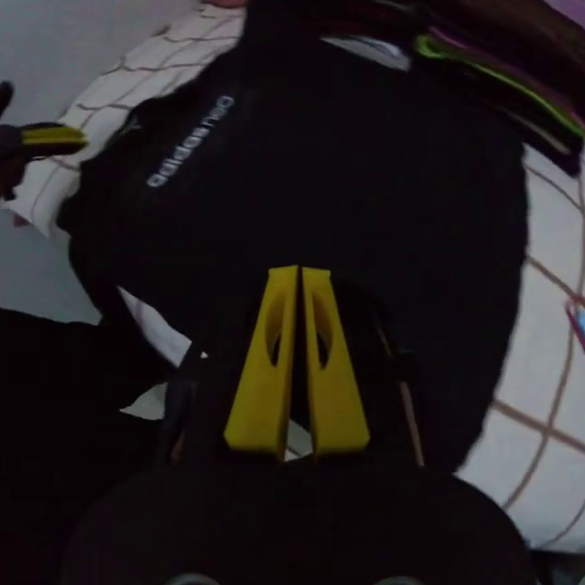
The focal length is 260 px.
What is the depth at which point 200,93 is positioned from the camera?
376 mm

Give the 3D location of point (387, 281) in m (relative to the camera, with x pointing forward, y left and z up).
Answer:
(0.274, -0.106, 0.013)

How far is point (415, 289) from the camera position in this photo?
10.53 inches

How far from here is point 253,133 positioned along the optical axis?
340 millimetres

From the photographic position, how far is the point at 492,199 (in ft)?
0.874

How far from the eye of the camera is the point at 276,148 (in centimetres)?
32.9

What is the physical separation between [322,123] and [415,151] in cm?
13.3

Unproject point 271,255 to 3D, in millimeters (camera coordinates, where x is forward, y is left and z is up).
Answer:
(306, 25, 44)

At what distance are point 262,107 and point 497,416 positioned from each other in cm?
54.4

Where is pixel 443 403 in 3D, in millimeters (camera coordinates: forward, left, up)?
(244, -171, -124)

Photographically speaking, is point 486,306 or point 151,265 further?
point 151,265

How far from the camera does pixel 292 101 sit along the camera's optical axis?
0.337 metres

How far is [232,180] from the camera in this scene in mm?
333

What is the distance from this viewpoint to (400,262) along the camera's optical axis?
275 millimetres

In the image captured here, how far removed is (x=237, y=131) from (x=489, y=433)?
53.5cm

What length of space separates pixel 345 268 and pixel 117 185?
42.2 cm

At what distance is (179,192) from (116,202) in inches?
5.48

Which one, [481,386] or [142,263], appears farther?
[142,263]

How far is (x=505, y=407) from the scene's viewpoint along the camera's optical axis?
0.757 feet

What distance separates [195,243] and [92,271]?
0.219 m

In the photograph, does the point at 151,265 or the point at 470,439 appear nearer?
the point at 470,439
